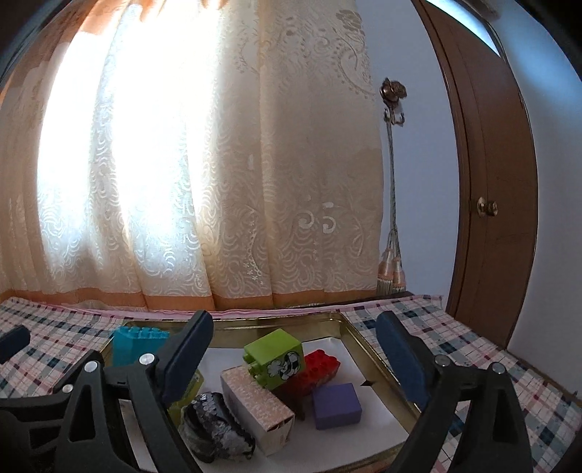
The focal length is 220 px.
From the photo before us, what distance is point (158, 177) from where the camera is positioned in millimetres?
291

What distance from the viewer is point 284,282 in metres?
0.39

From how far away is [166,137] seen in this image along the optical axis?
0.911 ft

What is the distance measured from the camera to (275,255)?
370 mm

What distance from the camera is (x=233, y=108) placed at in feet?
0.96

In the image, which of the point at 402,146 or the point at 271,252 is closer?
the point at 271,252

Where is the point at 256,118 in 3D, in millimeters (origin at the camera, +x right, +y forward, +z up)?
(-58, 300, 204)

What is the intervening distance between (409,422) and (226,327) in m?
0.23

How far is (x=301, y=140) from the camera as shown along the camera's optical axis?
31.7 centimetres

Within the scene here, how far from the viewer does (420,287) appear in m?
0.52

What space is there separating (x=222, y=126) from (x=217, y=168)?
0.230 feet

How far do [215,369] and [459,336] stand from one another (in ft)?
1.15

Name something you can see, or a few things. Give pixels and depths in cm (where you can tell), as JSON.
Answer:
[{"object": "red brick", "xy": [322, 366], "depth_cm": 19.8}, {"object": "purple block", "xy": [337, 406], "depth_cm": 15.3}, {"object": "lace curtain", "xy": [218, 182]}, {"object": "green brick", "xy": [276, 358], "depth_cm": 15.6}, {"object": "gold-rimmed tray", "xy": [350, 329], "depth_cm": 24.8}, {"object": "blue brick", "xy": [136, 346], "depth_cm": 14.6}]

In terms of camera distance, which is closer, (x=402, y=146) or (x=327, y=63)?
(x=327, y=63)

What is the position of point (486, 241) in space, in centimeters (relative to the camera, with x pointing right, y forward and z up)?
(61.3, 51.5, 3.1)

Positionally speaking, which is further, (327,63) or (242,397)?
(327,63)

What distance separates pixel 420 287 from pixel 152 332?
59.2cm

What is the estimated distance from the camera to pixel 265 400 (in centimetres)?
14.2
